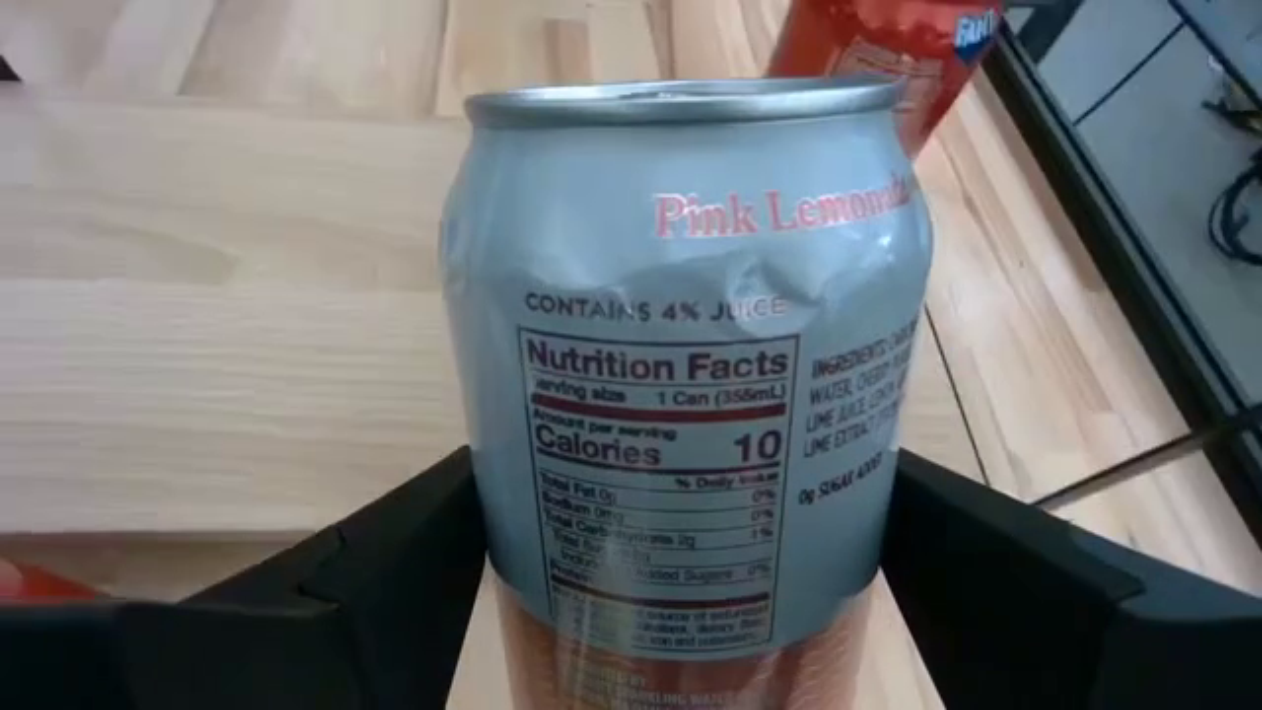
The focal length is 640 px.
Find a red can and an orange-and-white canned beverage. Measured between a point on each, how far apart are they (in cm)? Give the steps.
Red can: at (921, 40), depth: about 19.2 cm
Orange-and-white canned beverage: at (685, 223), depth: about 6.5 cm
Gap across the image: about 11.7 cm
Depth gap = 19.2 - 6.5 = 12.7 cm
Straight-line distance = sqrt(gap across the image^2 + depth gap^2) = sqrt(11.7^2 + 12.7^2) = 17.3 cm
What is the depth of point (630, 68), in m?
0.417
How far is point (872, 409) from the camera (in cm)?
7.6
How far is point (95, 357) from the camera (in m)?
0.223
